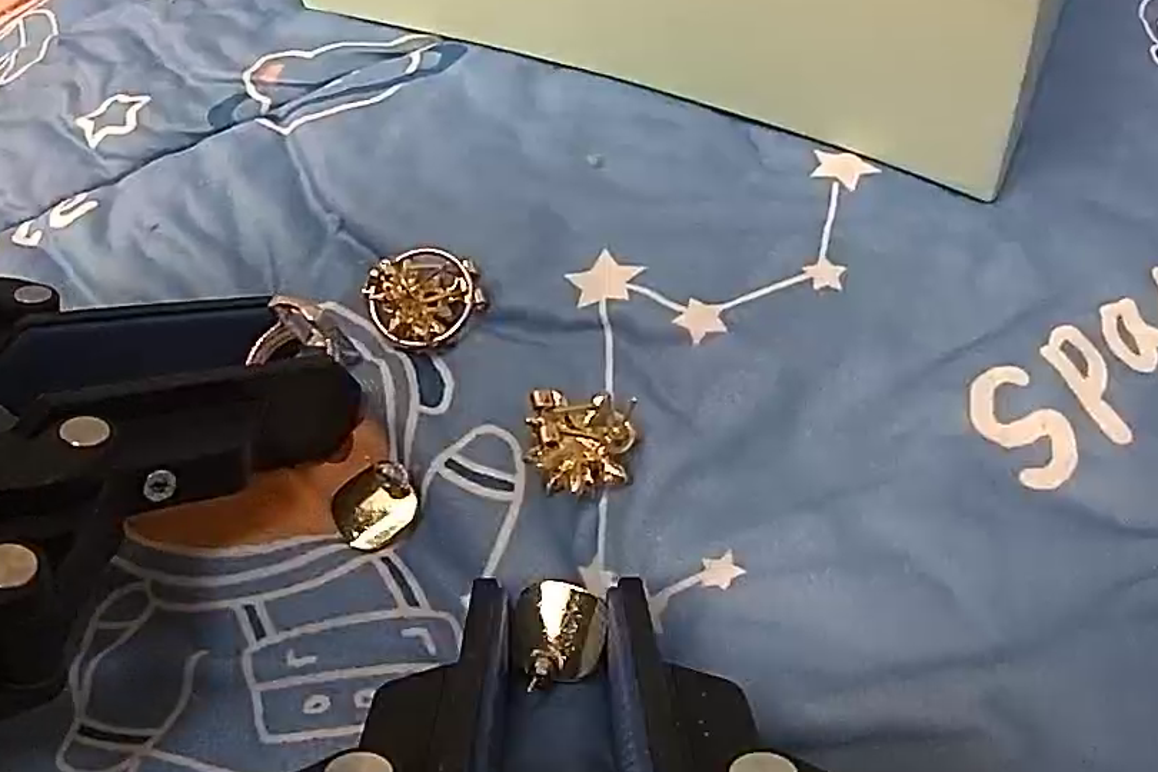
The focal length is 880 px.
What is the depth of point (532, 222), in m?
0.17
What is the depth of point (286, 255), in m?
0.17
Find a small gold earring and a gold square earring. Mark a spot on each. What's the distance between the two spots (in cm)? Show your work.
Small gold earring: at (556, 625), depth ≈ 11.7 cm
Gold square earring: at (379, 505), depth ≈ 13.4 cm
Offset across the image ≈ 3.1 cm
Depth offset = 13.4 - 11.7 = 1.7 cm
Total distance = sqrt(offset across the image^2 + depth offset^2) = sqrt(3.1^2 + 1.7^2) = 3.5 cm
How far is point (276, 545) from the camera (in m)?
0.13
